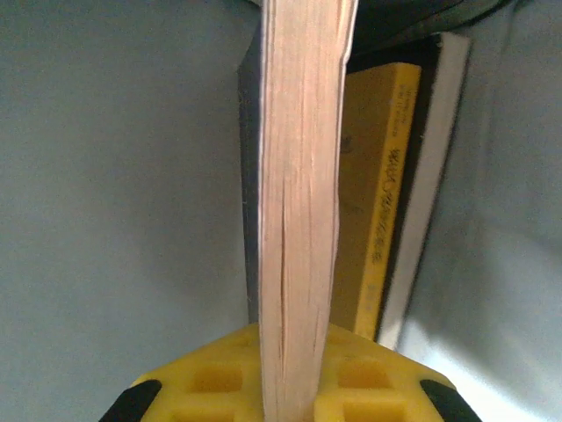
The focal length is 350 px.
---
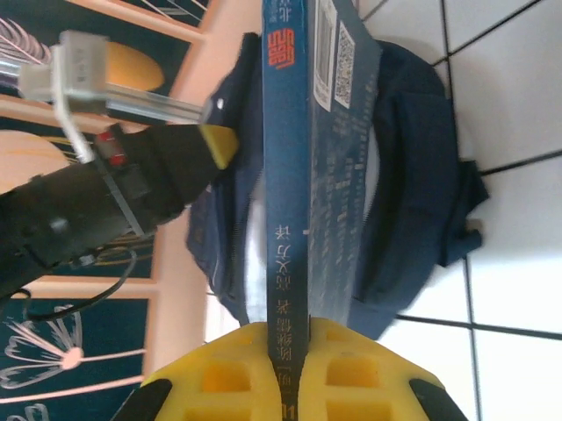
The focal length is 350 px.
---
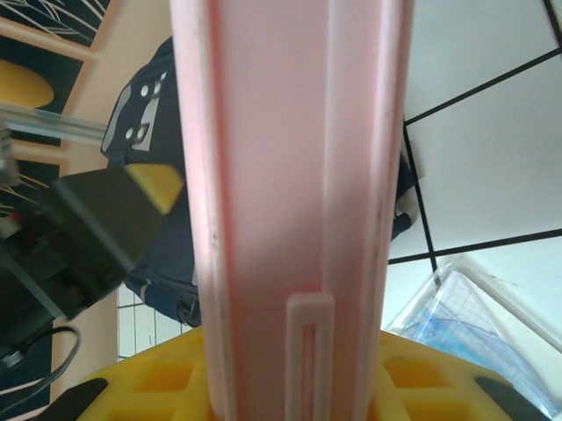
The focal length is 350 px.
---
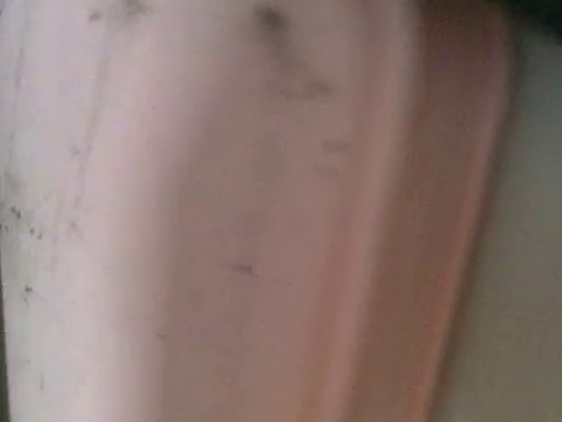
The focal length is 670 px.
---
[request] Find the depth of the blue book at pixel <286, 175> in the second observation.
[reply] Around 6.6 cm.
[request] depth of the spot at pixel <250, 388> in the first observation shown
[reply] It's roughly 6.1 cm from the lens.
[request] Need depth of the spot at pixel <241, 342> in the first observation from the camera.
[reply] It's roughly 7.8 cm from the lens.
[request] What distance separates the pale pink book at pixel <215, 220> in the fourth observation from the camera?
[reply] Depth: 8.4 cm.
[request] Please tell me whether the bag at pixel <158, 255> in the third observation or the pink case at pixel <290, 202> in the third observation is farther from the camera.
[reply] The farther one is the bag.
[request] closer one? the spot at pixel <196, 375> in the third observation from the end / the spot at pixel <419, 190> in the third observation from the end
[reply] Closer: the spot at pixel <196, 375> in the third observation from the end
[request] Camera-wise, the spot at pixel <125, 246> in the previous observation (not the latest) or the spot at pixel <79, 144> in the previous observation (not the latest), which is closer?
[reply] The spot at pixel <125, 246> in the previous observation (not the latest), I think.
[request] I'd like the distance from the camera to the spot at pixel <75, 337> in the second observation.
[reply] Depth: 67.4 cm.
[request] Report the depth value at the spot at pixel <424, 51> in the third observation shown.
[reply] Approximately 25.5 cm.
